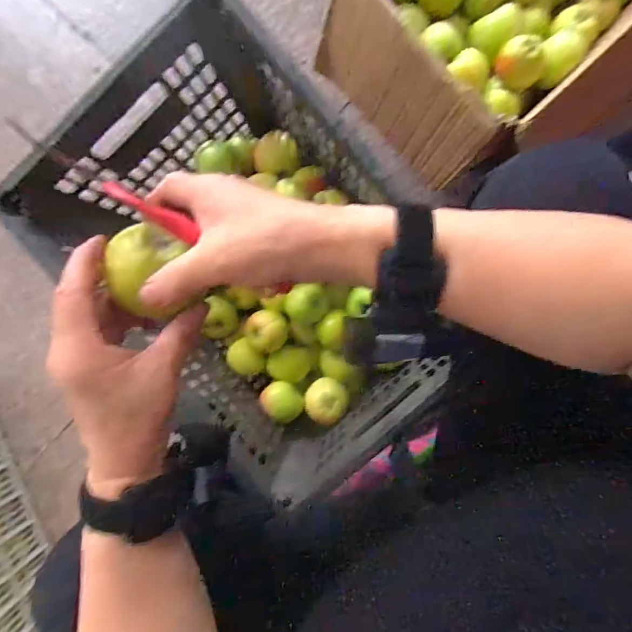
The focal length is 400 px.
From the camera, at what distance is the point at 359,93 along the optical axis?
0.617 meters

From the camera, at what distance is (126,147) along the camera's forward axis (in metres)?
0.535

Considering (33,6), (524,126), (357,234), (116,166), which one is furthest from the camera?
(33,6)

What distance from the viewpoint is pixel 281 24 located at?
2.383 feet

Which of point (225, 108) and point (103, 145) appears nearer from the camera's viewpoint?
point (103, 145)

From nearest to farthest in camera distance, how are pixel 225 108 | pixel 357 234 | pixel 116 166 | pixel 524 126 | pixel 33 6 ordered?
pixel 357 234, pixel 524 126, pixel 116 166, pixel 225 108, pixel 33 6

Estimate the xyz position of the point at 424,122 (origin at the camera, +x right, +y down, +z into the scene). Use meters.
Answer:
(0.157, -0.269, 0.569)

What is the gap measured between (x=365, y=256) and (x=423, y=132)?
1.476ft

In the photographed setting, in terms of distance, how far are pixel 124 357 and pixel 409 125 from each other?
526 mm

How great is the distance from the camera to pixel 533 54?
1.712 feet

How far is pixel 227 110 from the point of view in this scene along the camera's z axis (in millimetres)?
611

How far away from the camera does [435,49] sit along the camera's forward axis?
0.523m

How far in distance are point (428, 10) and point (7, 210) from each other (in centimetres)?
60.8

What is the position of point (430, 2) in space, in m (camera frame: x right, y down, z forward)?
(0.166, -0.438, 0.582)

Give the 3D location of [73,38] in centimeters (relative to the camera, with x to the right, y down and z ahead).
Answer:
(-42.1, -48.5, 75.8)

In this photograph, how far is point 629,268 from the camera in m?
0.214

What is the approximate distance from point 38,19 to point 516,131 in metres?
0.821

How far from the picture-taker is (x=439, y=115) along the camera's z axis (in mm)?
547

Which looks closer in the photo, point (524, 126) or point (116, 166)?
point (524, 126)

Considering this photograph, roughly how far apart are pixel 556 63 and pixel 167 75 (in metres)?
0.521

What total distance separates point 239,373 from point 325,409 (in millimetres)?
150

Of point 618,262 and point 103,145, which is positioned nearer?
point 618,262

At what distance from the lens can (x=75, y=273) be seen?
24.3cm
